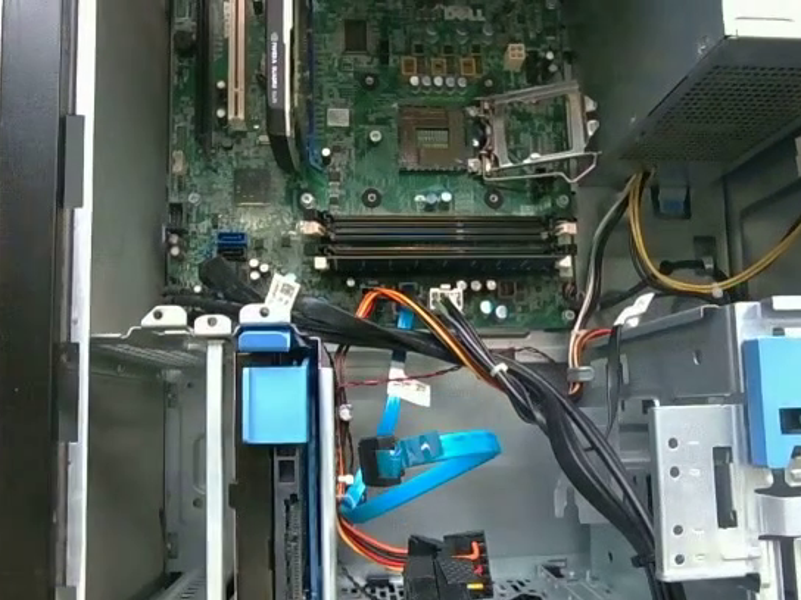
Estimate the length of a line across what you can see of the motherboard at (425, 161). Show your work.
Actual size ≈ 24.6 cm
Endpoints: (171, 152), (589, 167)
Size in the image = √((589 - 171)² + (167 - 152)²) = 418 px
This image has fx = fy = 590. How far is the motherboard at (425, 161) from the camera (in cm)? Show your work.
Distance = focal length × actual size / size in the image = 590 × 24.6 / 418 = 34.7 cm
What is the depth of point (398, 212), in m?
0.35
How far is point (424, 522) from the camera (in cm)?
35.6
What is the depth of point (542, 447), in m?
0.36
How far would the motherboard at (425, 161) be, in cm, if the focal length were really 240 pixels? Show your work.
Distance = focal length × actual size / size in the image = 240 × 24.6 / 418 = 14.1 cm
